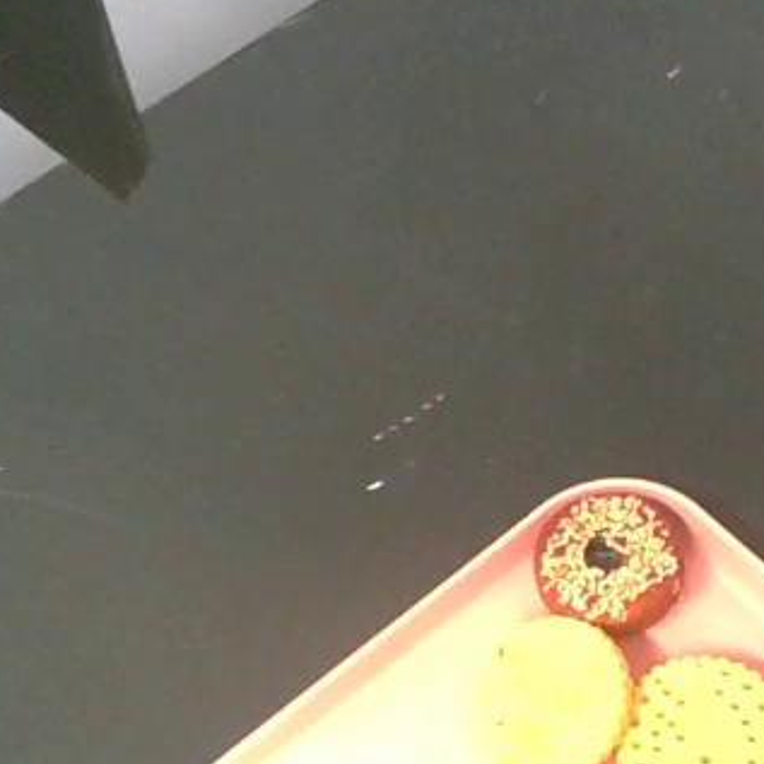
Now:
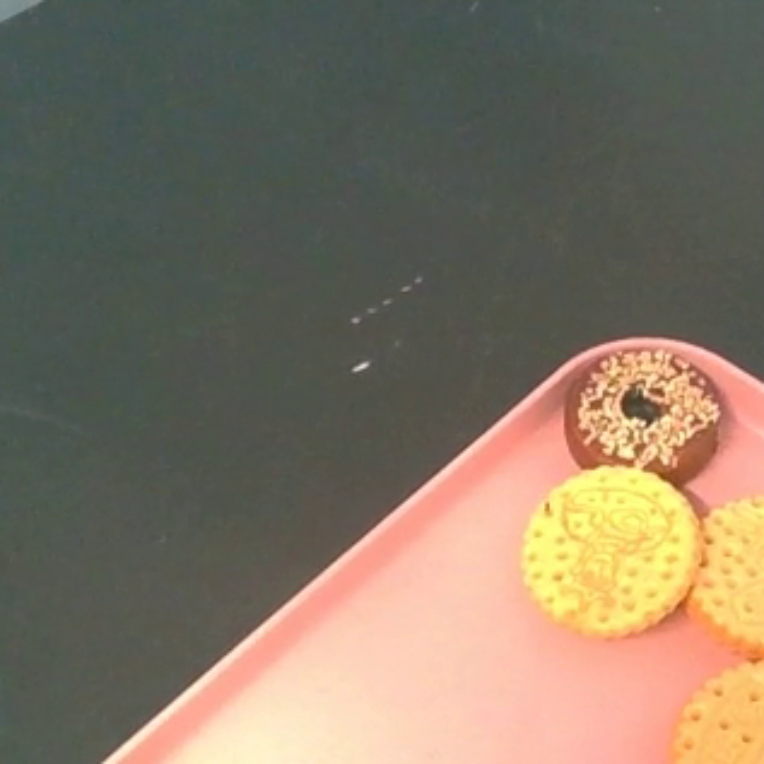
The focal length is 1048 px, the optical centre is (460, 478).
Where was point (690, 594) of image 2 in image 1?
[614, 754]
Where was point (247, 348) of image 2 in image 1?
[279, 462]
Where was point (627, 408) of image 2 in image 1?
[591, 556]
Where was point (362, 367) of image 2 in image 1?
[377, 486]
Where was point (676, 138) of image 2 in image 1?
[713, 245]
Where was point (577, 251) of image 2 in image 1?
[591, 371]
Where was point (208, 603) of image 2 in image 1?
[210, 711]
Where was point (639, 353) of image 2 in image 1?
[610, 498]
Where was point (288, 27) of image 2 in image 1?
[367, 123]
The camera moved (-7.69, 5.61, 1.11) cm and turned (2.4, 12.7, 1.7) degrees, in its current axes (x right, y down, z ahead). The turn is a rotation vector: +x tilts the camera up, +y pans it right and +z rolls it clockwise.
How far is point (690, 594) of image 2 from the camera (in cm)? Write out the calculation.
Same point in image 1: (614, 754)
Lens distortion: small
Corrected for the turn = (614, 754) rotated by (-2.4, -12.7, -1.7) degrees = (390, 798)
Parallax in x = 390 - 690 = -300 px
Pixels from centre = 390 - 460 = -70 px
Depth = (focal length * move right - pixels from centre * move ahead) / parallax = (1048 * (-7.69) - (-70) * 1.11) / (-300) = (-8059.12 - (-77.7)) / (-300) = -7981.42 / (-300) = 26.6 cm
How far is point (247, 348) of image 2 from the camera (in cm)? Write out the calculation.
Same point in image 1: (279, 462)
Lens distortion: small
Corrected for the turn = (279, 462) rotated by (-2.4, -12.7, -1.7) degrees = (26, 516)
Parallax in x = 26 - 247 = -221 px
Pixels from centre = 26 - 460 = -434 px
Depth = (focal length * move right - pixels from centre * move ahead) / parallax = (1048 * (-7.69) - (-434) * 1.11) / (-221) = (-8059.12 - (-481.74)) / (-221) = -7577.38 / (-221) = 34.3 cm
